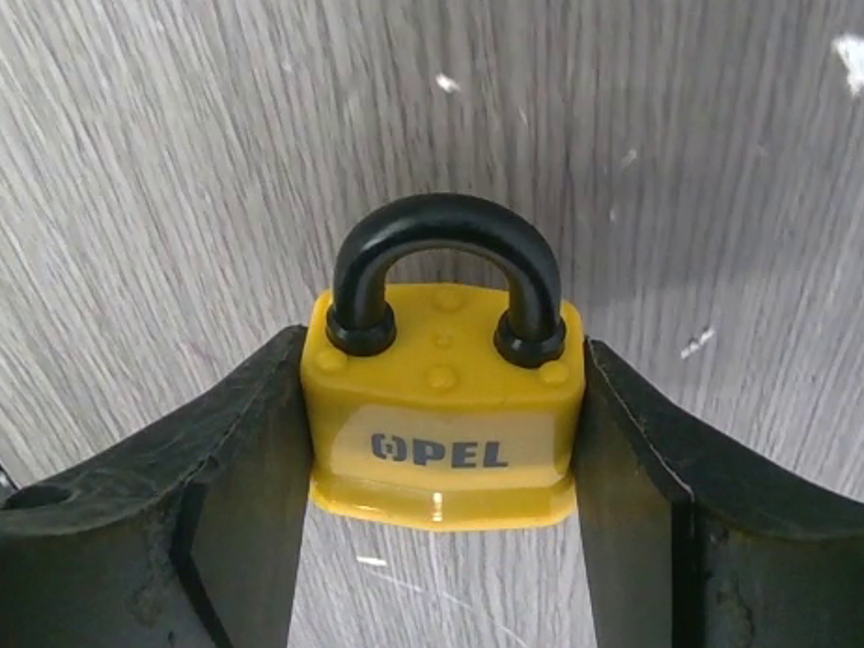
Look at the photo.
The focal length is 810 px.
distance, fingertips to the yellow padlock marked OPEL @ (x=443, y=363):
1 in.
